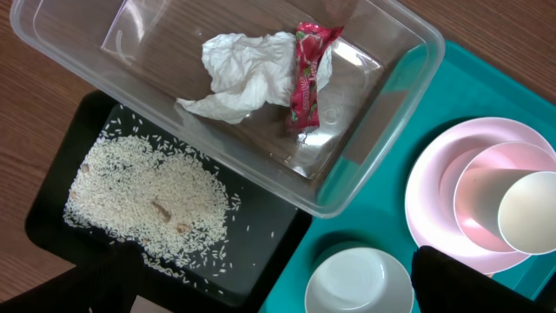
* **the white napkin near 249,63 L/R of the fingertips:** Left.
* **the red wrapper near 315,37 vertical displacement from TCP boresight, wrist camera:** 0.055 meters up.
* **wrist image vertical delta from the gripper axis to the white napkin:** 0.032 meters up.
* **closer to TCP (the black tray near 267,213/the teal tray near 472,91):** The black tray.
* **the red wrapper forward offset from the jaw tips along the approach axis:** 0.249 meters.
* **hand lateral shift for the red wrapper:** 0.038 meters right.
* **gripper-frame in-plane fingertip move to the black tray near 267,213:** 0.015 meters left, 0.139 meters down.
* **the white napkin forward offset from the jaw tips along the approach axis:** 0.228 meters.
